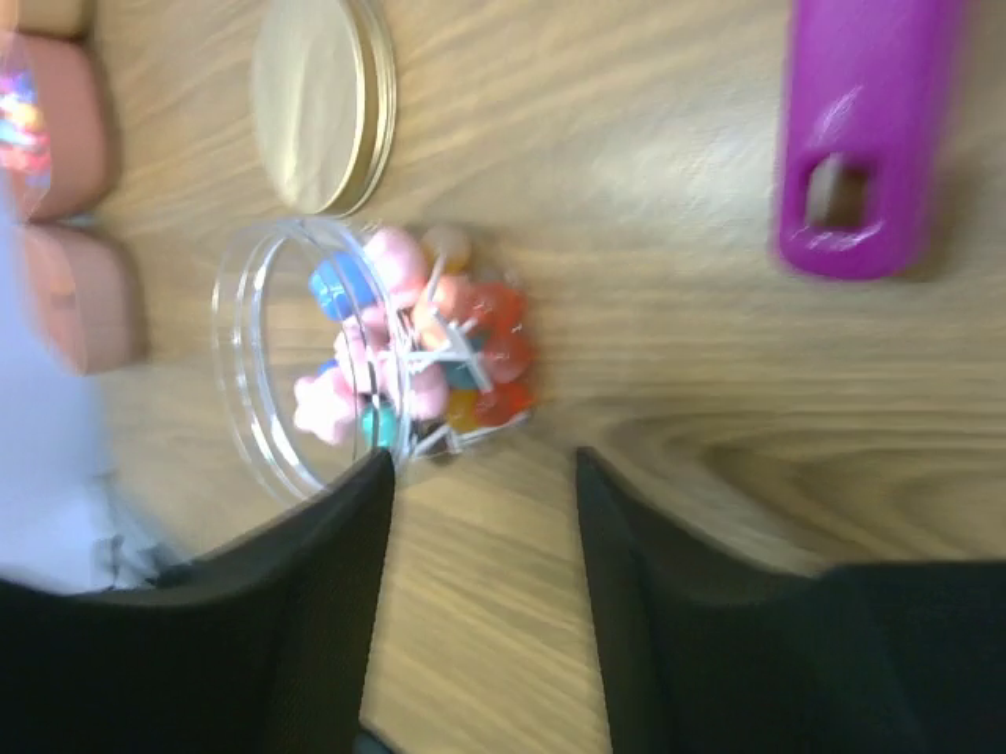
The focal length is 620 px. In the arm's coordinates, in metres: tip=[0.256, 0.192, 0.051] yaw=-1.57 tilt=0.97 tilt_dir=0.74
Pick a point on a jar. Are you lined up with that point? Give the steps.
Jar: at (374, 336)
Where the gripper would land, going straight down: (583, 427)
Offset right in the image: about -0.050 m
Offset up in the image: about 0.025 m
Image right, in the arm's axes = (cos(yaw), sin(yaw)) = (cos(-1.57), sin(-1.57)) = (0.001, -1.000)
Image up, in the arm's axes = (-sin(yaw), cos(yaw)) = (1.000, 0.001)
Move = offset right * image right + offset up * image up = -0.050 * (0.001, -1.000) + 0.025 * (1.000, 0.001) = (0.025, 0.050) m
Target = tip + move = (0.256, 0.192) + (0.025, 0.050) = (0.281, 0.242) m
Length of the move = sqrt(0.025^2 + 0.050^2) = 0.056 m
Lined up (within 0.02 m)? 0.056 >= 0.02, so no
